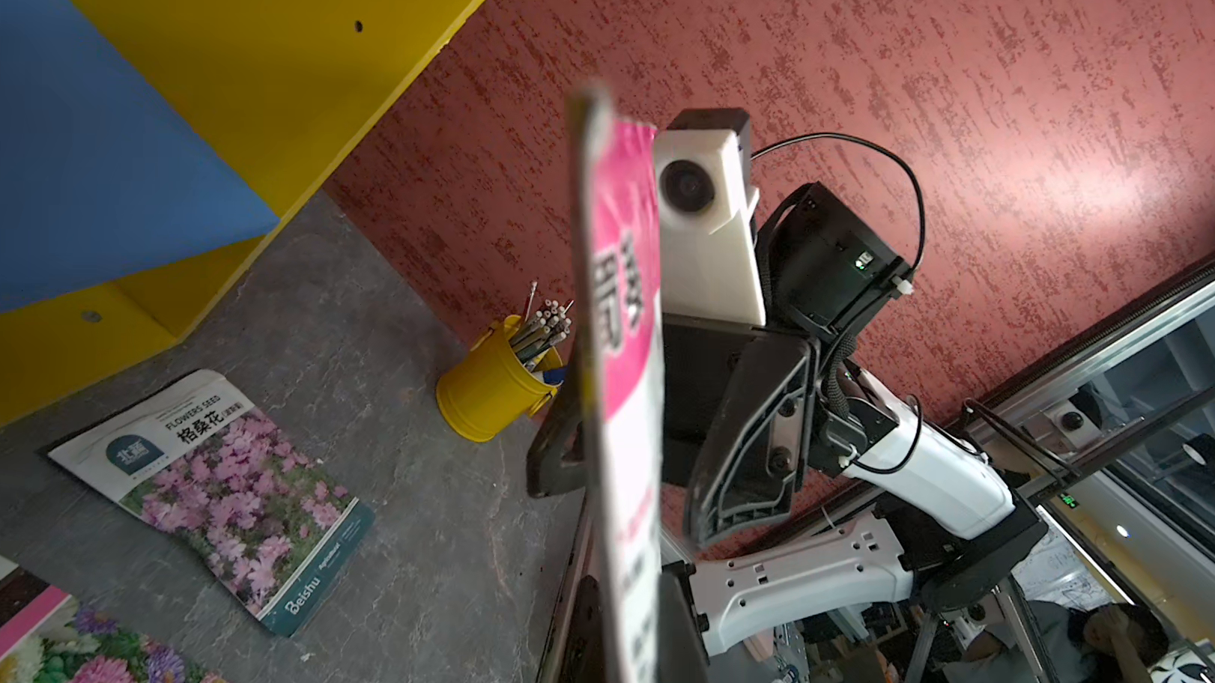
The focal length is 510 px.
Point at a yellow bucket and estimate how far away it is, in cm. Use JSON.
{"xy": [491, 389], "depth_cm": 55.4}
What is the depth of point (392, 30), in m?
0.298
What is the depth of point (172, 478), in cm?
32.7
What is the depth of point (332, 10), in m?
0.298
